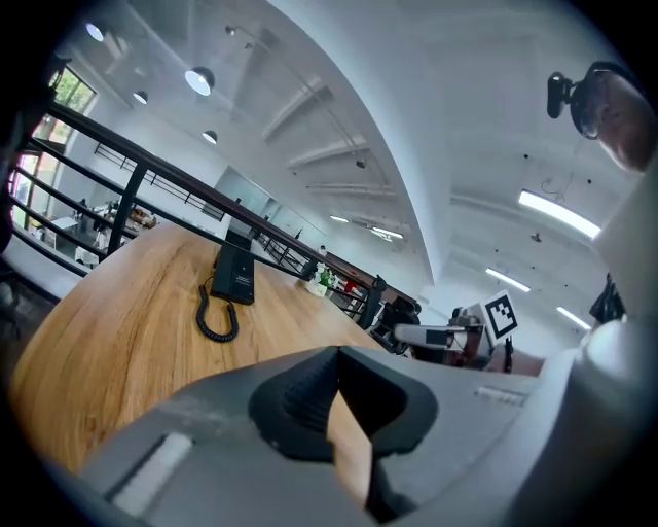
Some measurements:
Input: Let me know the depth of the spot at <403, 311>.
Output: 1.94m
Input: Let me know the depth of the spot at <248, 167>.
Output: 4.41m
Input: Let me know the depth of the spot at <265, 179>.
Output: 4.98m
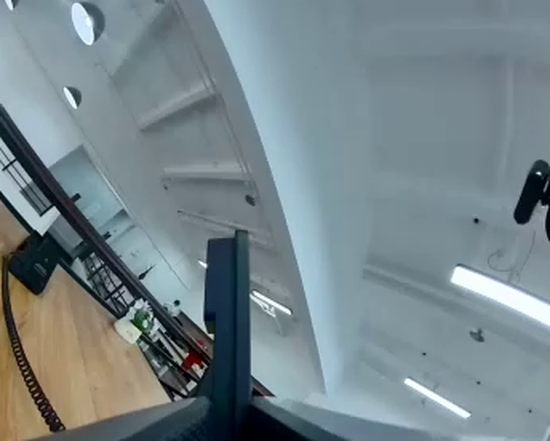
Input: Let me know the depth of the spot at <200, 224>.
Output: 5.62m
Input: Let me know the depth of the spot at <293, 371>.
Output: 4.56m
Input: Let me know the depth of the spot at <93, 150>.
Output: 4.60m
